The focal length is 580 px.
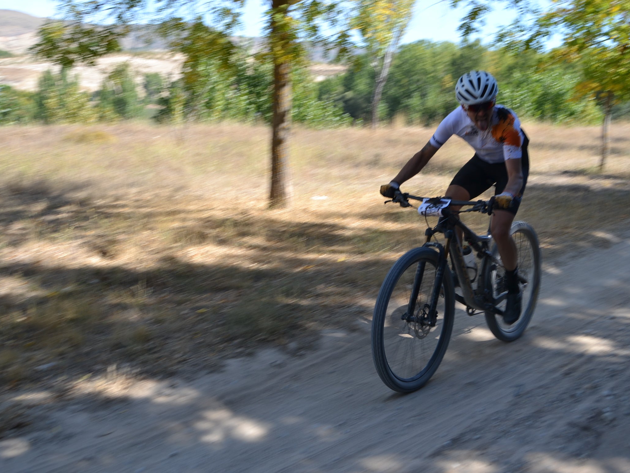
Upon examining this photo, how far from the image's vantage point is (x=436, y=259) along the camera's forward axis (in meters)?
3.89

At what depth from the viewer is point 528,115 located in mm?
37195

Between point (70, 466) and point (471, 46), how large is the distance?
1230 cm

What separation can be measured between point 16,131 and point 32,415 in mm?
15675

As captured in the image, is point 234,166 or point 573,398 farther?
point 234,166

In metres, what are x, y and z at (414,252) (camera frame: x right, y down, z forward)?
(0.64, 0.10, 3.74)

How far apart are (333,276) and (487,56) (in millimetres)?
42679

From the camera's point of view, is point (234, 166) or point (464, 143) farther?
point (464, 143)

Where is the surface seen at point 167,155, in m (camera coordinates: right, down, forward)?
(-3.63, -1.98, 14.37)

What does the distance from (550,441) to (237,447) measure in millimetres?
1769

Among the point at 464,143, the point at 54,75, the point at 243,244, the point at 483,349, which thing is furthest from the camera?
the point at 54,75

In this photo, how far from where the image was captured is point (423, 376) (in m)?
4.00

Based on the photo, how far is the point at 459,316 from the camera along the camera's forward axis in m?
5.32

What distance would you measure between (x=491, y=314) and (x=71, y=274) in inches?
185

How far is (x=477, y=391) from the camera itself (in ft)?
12.8

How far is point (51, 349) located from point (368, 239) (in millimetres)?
4589

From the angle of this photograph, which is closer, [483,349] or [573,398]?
[573,398]

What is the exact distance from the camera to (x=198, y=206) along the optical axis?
1001 cm

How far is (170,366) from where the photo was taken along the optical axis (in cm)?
447

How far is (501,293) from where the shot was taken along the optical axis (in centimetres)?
454

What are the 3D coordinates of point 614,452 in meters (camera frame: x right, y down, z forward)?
(1.58, 1.14, 3.08)

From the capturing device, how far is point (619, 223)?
8.53 m

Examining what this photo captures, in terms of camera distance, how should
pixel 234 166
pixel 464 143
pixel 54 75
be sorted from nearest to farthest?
pixel 234 166
pixel 464 143
pixel 54 75
